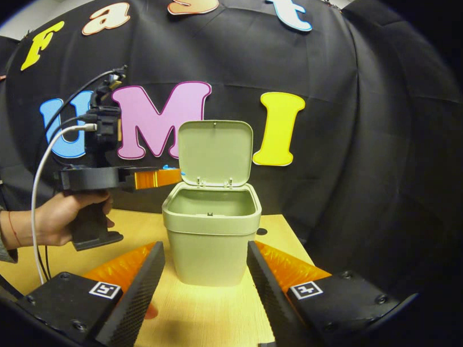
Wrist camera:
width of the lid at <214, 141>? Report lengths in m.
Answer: 0.193 metres
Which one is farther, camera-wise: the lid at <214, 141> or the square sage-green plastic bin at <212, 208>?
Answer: The square sage-green plastic bin
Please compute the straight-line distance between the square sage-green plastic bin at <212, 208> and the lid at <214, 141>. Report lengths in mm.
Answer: 240 millimetres
